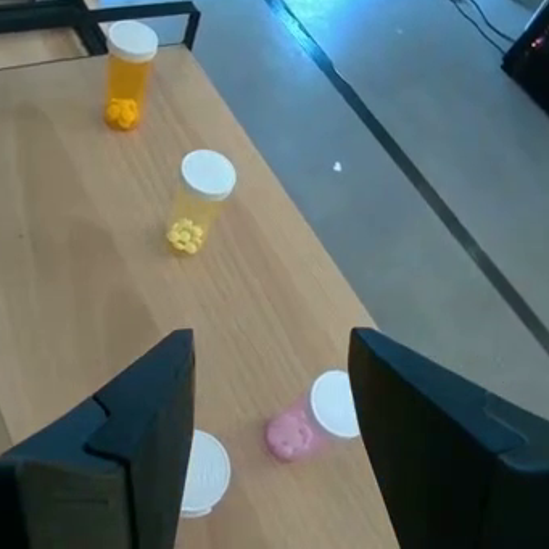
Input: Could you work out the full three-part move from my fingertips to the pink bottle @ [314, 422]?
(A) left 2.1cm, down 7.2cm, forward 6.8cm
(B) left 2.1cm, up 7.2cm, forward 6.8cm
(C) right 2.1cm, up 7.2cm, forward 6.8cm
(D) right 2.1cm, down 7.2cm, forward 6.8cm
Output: D
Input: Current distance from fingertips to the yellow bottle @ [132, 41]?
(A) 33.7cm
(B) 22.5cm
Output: B
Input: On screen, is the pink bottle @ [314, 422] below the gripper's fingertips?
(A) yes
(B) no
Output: A
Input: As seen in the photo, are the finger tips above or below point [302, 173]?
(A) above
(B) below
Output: B
